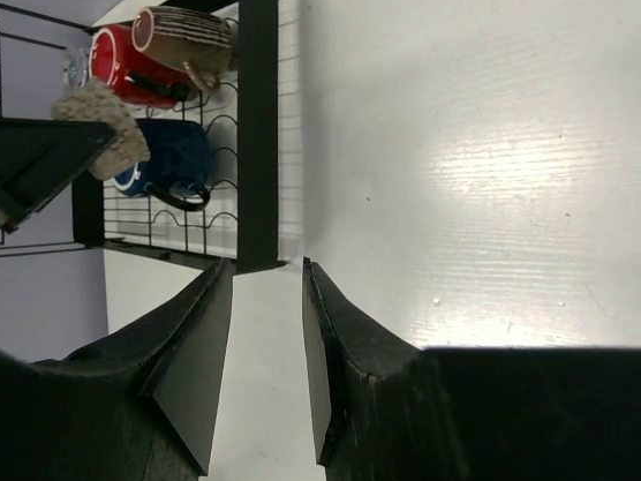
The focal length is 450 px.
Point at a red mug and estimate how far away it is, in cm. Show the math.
Position in the image: (140, 80)
Opposite edges: (94, 37), (174, 105)
Size in the image = sqrt((174 - 94)**2 + (105 - 37)**2) = 105 px
True size ~ 11.4 cm
Distance = focal length * true size / size in the image = 450 * 11.4 / 105 = 48.9 cm
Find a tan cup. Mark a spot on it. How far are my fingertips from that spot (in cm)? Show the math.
Where the fingertips would meet: at (264, 271), depth ~ 14.9 cm
Tan cup: at (191, 42), depth ~ 44.5 cm
Ahead = object depth - fingertip depth = 44.5 - 14.9 = 29.6 cm
Right of the fingertips ~ -8.3 cm
Down from the fingertips ~ -19.0 cm
Distance = sqrt(ahead**2 + right**2 + down**2) = sqrt(29.6**2 + (-8.3)**2 + (-19.0)**2) = 36.1 cm
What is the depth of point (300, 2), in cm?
43.8
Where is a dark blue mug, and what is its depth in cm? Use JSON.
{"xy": [178, 168], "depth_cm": 48.1}
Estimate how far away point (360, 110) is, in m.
0.40
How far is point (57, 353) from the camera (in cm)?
75.9
